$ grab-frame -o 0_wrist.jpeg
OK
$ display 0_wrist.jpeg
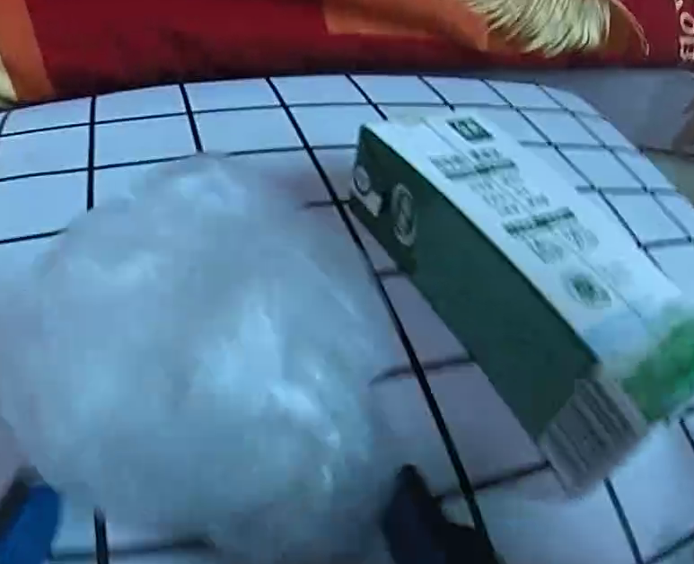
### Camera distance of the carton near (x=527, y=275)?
approx. 5.4 in

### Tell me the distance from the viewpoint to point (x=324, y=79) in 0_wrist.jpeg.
approx. 11.1 in

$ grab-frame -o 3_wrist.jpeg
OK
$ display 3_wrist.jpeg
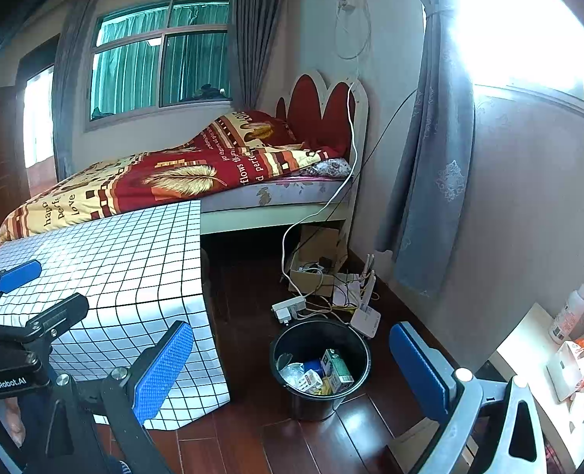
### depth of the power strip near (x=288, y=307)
approx. 35.1 in

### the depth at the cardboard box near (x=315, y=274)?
approx. 39.4 in

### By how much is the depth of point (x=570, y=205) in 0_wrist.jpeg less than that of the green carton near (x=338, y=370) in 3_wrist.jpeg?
14.0 in

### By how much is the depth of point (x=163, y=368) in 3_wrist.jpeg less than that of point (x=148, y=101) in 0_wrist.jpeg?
6.6 in

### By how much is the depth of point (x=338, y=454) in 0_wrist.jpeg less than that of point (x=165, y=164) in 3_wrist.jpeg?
36.8 in

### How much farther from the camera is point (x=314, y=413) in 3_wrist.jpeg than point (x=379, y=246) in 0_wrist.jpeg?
11.3 in

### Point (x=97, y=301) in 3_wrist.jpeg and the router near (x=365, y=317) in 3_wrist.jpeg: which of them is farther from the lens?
the router near (x=365, y=317) in 3_wrist.jpeg

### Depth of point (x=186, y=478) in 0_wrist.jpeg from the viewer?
approx. 3.5 in

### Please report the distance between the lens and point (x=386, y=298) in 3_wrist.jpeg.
approx. 38.4 in

